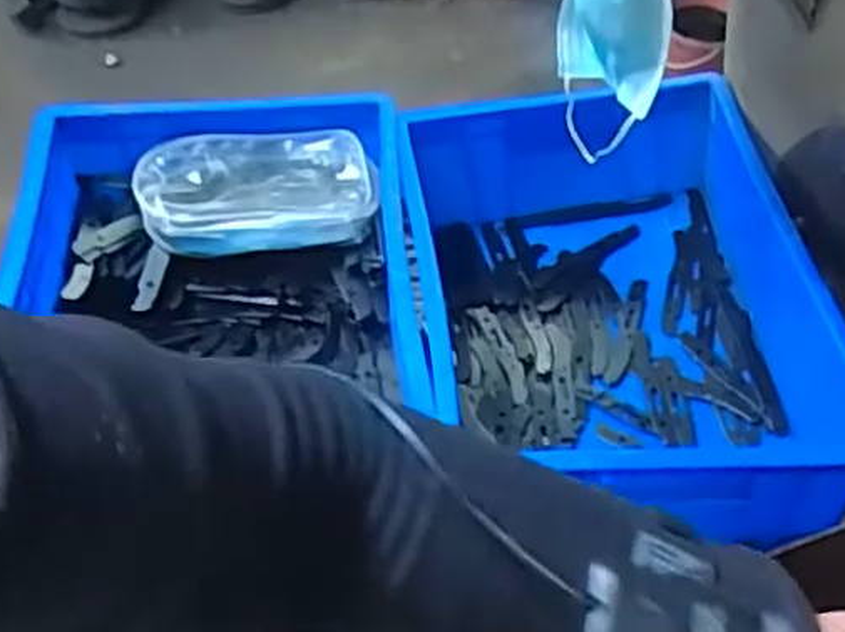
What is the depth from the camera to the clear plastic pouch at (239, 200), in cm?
84.5
